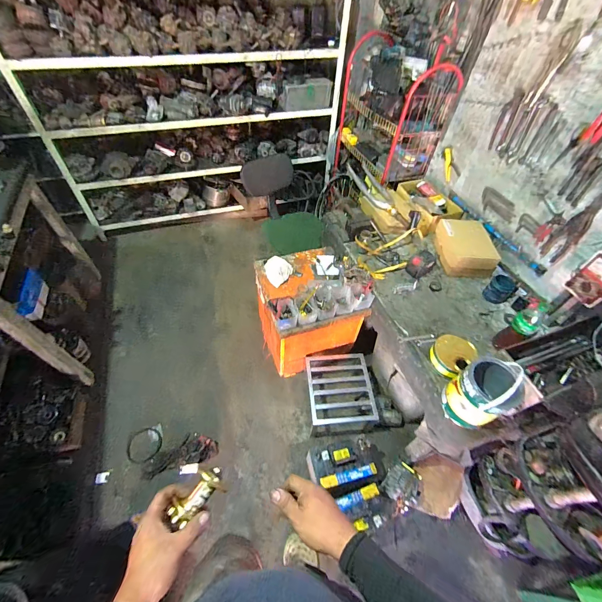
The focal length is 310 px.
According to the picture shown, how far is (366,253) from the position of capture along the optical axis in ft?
4.89

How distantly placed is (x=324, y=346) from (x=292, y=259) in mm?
473

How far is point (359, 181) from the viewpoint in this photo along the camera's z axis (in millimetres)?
1788

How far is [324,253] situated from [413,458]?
3.535 feet

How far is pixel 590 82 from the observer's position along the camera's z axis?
3.434ft

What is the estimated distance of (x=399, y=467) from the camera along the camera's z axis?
4.527ft

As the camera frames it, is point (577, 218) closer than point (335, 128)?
Yes

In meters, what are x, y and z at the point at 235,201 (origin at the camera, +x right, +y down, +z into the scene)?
(-0.533, -0.813, 2.496)

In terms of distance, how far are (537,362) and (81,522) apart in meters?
1.89

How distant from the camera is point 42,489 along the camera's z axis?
1.22 metres

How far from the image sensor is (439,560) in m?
1.28

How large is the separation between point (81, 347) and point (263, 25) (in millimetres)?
2029

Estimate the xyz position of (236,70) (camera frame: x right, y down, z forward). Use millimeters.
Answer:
(-399, -1429, 1898)

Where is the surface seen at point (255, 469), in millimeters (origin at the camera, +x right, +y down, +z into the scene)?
(-210, 778, 1410)

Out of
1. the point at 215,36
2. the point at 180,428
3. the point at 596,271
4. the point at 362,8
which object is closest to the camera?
the point at 596,271

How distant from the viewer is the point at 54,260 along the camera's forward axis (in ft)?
5.49

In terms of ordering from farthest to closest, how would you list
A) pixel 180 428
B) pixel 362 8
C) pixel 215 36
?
pixel 362 8 > pixel 215 36 > pixel 180 428

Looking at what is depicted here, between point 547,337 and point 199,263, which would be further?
point 199,263

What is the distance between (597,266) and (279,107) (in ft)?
6.28

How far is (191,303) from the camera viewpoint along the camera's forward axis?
203.2 centimetres

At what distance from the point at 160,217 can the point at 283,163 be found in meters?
1.01

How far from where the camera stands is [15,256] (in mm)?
1169
